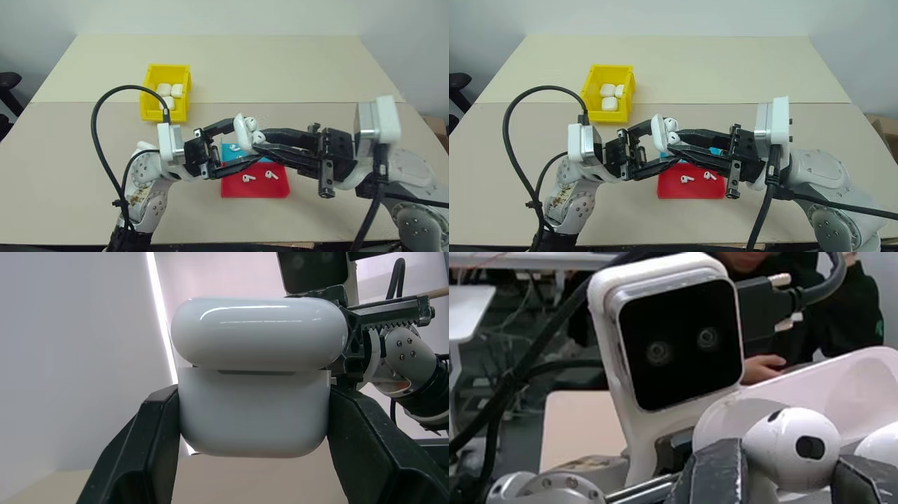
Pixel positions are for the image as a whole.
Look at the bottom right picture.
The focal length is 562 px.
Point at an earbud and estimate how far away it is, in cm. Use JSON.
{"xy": [791, 448], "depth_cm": 9.5}
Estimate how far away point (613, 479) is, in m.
0.26
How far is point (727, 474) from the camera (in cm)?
8.2
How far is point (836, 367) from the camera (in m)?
0.12
